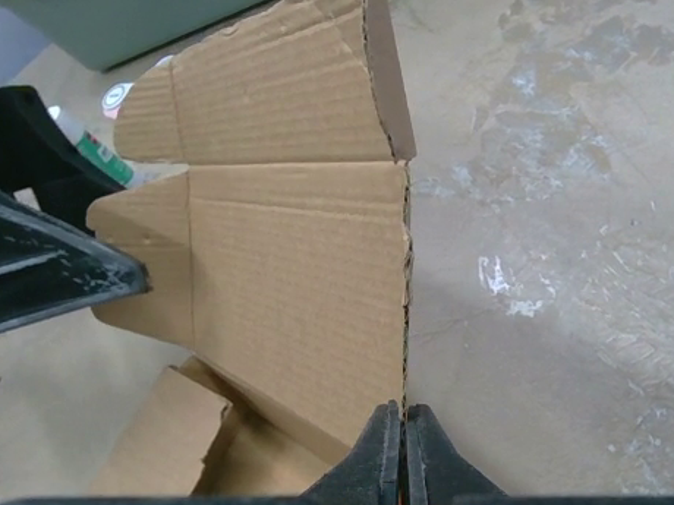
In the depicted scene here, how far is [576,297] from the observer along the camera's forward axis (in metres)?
0.29

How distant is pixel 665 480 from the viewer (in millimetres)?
229

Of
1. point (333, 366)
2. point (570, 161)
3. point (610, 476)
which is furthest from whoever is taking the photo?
point (570, 161)

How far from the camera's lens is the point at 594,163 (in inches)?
12.67

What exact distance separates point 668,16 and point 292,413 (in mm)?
306

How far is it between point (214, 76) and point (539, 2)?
0.26m

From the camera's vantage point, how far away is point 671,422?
23.9 centimetres

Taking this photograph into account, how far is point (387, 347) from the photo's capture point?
17.4 cm

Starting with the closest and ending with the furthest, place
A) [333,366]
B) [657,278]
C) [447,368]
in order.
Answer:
[333,366] → [657,278] → [447,368]

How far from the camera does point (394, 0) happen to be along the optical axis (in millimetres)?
482

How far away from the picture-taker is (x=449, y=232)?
0.34 metres

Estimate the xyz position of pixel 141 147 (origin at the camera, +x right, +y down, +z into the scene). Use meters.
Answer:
(-0.090, -0.048, 0.311)

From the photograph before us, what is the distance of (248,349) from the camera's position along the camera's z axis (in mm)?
249

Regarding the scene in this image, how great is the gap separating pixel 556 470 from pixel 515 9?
29.8 centimetres

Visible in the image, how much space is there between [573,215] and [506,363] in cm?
8.5

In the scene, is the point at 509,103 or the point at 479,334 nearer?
the point at 479,334

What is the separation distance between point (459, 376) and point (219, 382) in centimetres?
11.7

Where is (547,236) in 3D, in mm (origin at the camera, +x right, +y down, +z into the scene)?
(106, -8, 313)

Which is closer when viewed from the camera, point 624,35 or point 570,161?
point 570,161

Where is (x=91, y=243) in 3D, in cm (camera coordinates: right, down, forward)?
(-9.8, -0.3, 26.9)

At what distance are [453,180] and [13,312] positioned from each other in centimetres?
22.7

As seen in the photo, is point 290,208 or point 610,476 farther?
point 610,476

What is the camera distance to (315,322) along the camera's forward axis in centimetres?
20.6
